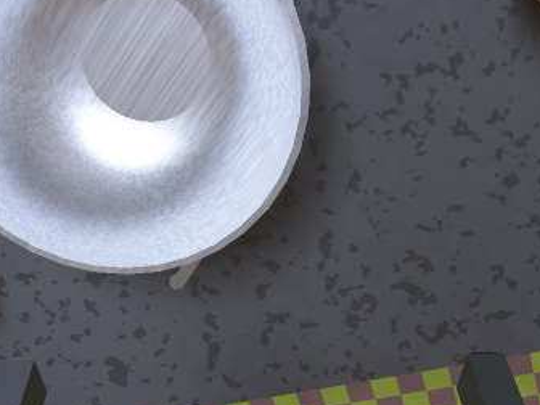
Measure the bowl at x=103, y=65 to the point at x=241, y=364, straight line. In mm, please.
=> About 180 millimeters.
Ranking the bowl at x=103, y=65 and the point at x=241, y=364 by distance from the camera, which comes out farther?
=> The point at x=241, y=364 is more distant.
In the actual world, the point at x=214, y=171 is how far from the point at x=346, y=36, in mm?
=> ~85 millimeters
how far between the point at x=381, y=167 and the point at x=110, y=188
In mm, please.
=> Close to 130 millimeters.
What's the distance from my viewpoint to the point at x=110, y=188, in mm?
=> The depth is 276 millimeters.
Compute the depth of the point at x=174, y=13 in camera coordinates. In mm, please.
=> 259 millimeters, roughly.
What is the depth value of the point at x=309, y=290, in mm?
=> Around 317 millimeters.
